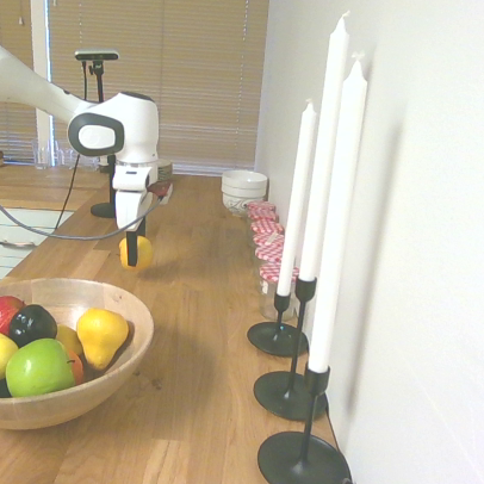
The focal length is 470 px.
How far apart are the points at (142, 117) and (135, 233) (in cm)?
23.2
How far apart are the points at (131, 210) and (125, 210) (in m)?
0.01
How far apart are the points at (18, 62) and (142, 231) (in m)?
0.42
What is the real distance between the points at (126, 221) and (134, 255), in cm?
11.3
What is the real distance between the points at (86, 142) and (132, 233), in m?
0.20
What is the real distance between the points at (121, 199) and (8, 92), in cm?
29.5
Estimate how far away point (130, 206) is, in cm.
89.1
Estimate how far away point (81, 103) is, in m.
0.99
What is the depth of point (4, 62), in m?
0.85
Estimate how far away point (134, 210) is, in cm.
89.2
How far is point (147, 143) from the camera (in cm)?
91.1
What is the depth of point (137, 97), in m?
0.88
